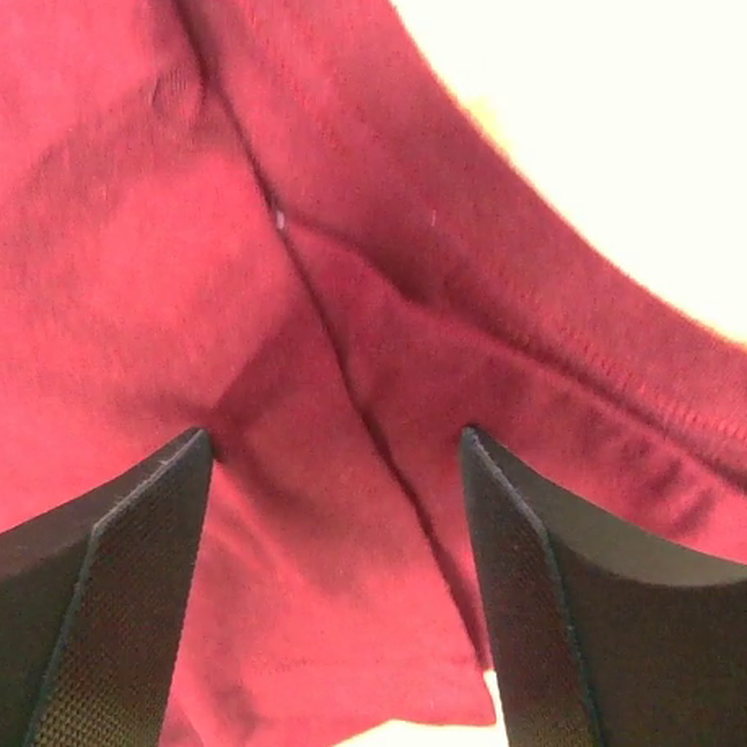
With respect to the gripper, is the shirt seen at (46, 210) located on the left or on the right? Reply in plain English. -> I'm going with left.
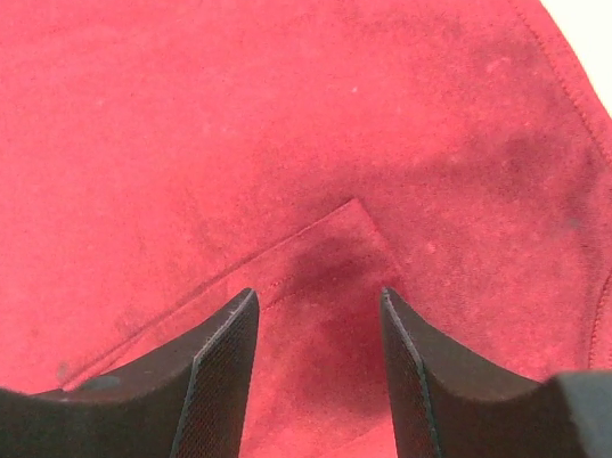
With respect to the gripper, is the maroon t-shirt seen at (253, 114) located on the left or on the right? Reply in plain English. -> I'm going with left.
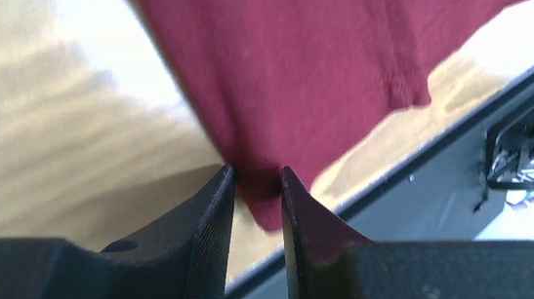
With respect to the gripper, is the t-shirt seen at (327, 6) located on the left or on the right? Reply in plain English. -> I'm going with right.
